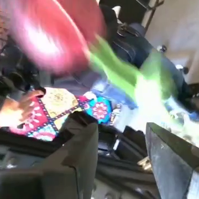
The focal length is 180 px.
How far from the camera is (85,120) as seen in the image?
0.43 meters

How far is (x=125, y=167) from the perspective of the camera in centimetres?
21.8

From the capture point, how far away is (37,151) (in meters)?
0.17

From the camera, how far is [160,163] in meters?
0.09

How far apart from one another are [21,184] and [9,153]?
0.464ft

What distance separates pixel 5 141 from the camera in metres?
0.16

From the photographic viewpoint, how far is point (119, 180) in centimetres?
20.2

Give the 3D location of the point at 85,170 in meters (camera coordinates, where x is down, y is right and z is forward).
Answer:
(0.027, -0.005, 0.068)

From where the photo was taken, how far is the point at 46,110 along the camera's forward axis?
5.298 ft

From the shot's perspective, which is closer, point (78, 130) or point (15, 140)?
point (15, 140)

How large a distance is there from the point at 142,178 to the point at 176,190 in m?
0.16

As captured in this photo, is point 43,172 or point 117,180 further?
point 117,180

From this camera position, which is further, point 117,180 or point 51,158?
point 117,180

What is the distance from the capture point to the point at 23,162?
0.527 ft

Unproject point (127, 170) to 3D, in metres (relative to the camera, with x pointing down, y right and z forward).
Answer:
(0.086, 0.033, 0.215)

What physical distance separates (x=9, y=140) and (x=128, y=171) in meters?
0.14
